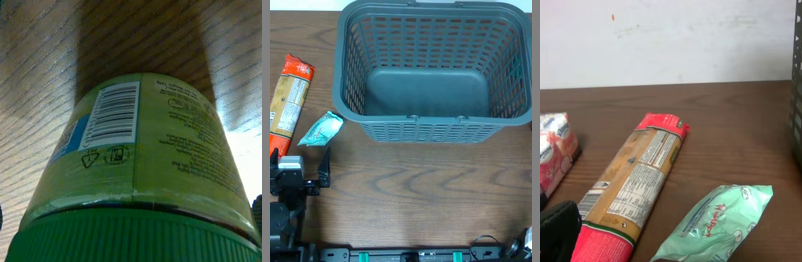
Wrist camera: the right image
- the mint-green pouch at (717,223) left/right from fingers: Right: 0.024 m
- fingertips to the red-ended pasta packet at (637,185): 0.210 m
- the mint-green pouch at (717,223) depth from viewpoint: 0.223 m
